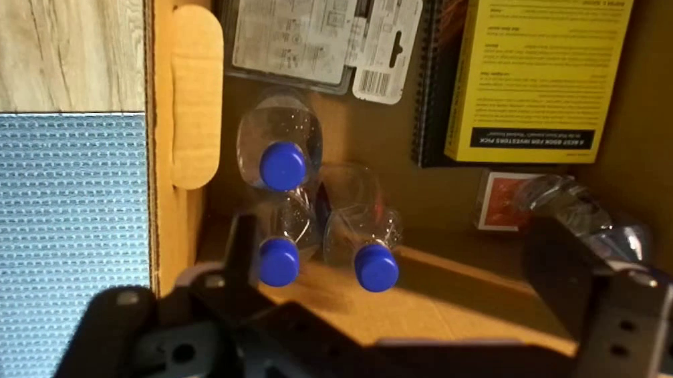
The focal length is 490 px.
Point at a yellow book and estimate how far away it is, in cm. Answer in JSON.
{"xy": [540, 59], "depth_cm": 44.4}
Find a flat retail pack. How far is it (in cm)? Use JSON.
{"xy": [297, 27], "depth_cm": 43.7}
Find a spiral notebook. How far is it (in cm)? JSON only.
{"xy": [432, 79], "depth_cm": 47.7}
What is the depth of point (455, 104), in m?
0.473
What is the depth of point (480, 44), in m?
0.438
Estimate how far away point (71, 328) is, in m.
1.500
